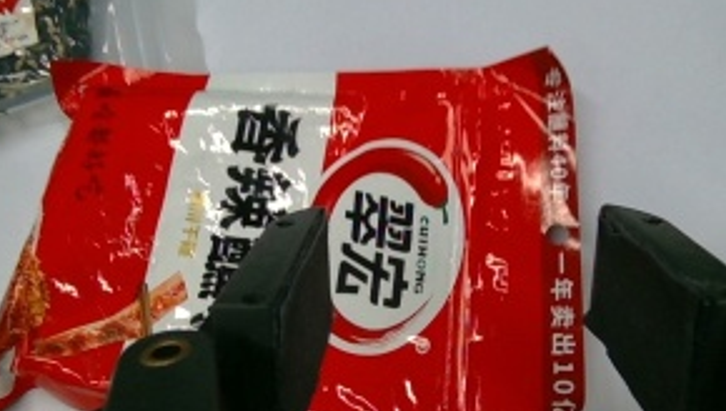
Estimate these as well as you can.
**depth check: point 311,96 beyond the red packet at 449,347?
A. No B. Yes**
B

